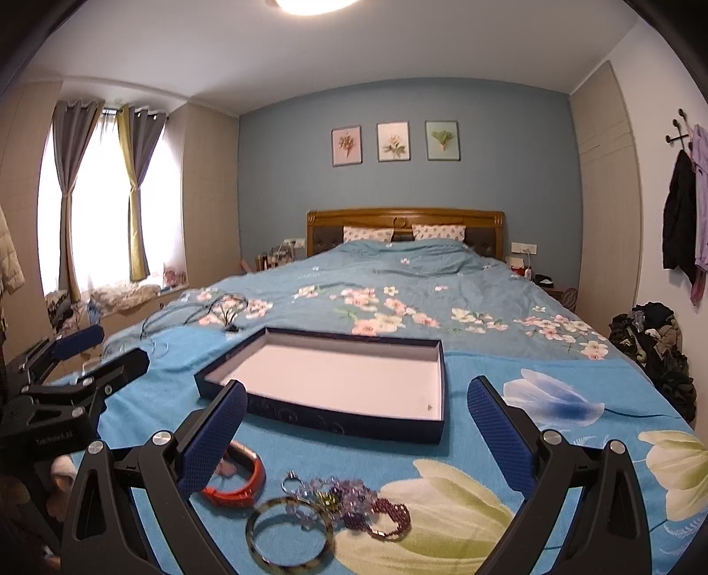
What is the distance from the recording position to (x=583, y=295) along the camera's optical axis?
1.83 meters

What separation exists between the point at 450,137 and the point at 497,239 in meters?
0.99

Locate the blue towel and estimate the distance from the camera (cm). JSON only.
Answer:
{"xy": [508, 508], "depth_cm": 14.0}

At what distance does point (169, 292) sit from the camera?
2.05 metres

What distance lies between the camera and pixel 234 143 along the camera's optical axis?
250.9 centimetres

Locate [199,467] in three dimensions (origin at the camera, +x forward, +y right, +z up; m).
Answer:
(0.063, -0.048, -0.050)

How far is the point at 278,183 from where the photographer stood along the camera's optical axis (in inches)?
101.45

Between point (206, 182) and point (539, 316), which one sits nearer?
point (539, 316)

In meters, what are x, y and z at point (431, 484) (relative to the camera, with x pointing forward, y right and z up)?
(0.182, 0.062, -0.146)

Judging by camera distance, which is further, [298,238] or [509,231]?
[298,238]

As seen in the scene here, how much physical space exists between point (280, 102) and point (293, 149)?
0.67 metres

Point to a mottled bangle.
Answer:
(290,538)

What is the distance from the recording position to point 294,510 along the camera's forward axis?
0.16 metres

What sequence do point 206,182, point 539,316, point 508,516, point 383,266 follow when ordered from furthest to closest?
1. point 206,182
2. point 383,266
3. point 539,316
4. point 508,516

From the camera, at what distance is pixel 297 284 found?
119.5 centimetres

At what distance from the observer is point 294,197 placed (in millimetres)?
2565

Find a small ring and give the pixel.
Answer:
(291,477)

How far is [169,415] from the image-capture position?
9.95 inches

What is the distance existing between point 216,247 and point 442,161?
237.1 cm

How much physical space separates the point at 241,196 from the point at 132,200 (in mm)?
1296
